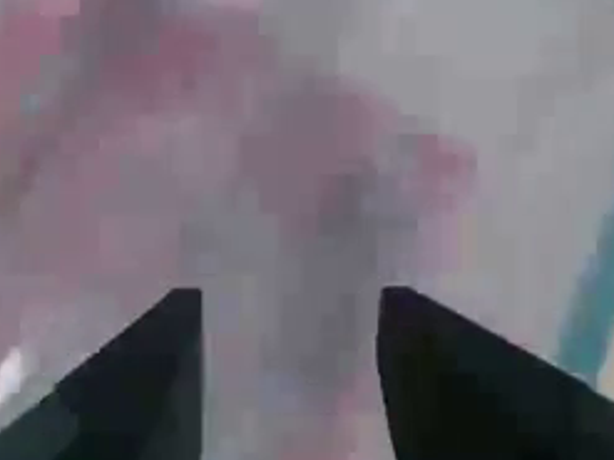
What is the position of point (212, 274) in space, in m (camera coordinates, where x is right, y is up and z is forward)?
(-0.031, -0.014, 0.257)

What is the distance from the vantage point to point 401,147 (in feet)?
0.97

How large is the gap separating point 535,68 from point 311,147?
0.10 metres

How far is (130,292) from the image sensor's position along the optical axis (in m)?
0.25

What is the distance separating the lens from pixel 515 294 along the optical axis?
0.947ft

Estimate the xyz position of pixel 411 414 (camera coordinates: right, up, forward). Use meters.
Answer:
(0.012, -0.021, 0.095)

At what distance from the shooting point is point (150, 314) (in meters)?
0.09

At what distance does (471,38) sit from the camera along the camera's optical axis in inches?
12.69

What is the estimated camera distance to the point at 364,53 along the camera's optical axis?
305 mm

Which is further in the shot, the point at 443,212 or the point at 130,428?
the point at 443,212

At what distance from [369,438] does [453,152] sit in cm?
10.9

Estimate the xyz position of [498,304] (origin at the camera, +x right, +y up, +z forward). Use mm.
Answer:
(65, -25, 286)

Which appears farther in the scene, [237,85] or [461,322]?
[237,85]

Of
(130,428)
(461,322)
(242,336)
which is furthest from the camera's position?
(242,336)

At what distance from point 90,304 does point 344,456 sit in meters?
0.09

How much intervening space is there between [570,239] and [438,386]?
231 mm

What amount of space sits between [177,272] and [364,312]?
0.06 meters

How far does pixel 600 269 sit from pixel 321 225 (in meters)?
0.10

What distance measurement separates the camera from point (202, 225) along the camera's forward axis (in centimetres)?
26.2

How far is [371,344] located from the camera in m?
0.27

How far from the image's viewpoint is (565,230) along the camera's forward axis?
0.998 feet

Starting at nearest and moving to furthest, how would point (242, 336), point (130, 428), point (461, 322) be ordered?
point (130, 428), point (461, 322), point (242, 336)
